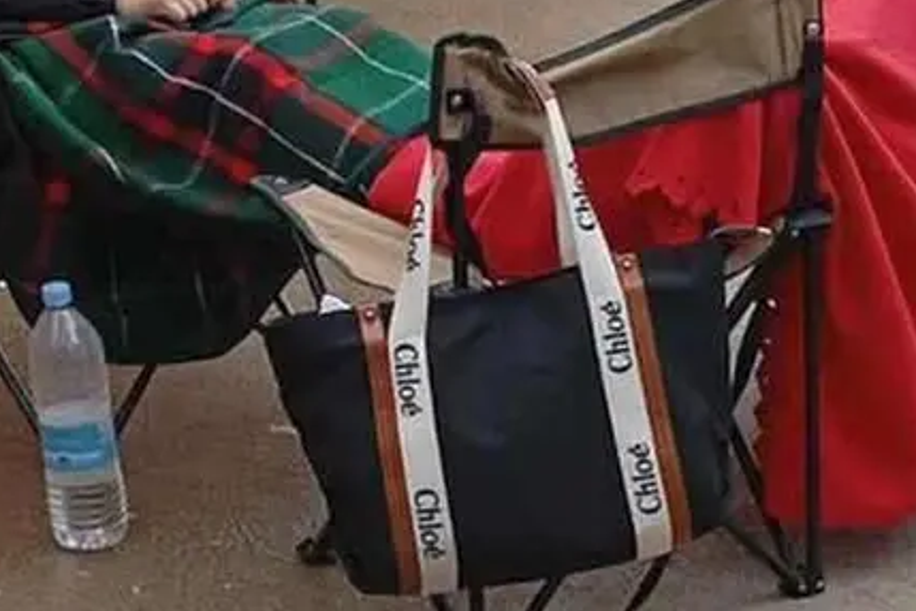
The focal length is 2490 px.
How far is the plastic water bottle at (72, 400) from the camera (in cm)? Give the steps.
Opposite edges: (57, 279), (94, 552)
Real size ≈ 35.7 cm
Apparent size = √((94 − 57)² + (552 − 279)²) = 275 px
Depth = focal length × real size ÷ apparent size = 2490 × 35.7 ÷ 275 = 323.2 cm
